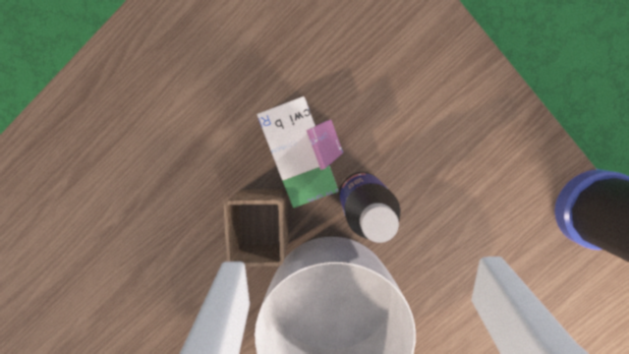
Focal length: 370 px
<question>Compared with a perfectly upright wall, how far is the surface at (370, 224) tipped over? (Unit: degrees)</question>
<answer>90</answer>
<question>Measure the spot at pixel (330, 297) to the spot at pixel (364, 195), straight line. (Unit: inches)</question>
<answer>7</answer>
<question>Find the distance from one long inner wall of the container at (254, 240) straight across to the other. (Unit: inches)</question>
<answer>2</answer>
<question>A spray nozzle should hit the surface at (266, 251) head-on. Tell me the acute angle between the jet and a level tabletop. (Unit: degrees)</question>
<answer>0</answer>
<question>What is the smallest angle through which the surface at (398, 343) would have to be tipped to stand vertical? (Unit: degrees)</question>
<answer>3</answer>
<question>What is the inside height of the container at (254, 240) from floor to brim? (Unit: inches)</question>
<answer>2</answer>
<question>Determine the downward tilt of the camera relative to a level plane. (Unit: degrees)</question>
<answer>81</answer>
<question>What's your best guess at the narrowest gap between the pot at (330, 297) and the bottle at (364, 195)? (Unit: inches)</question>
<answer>1</answer>
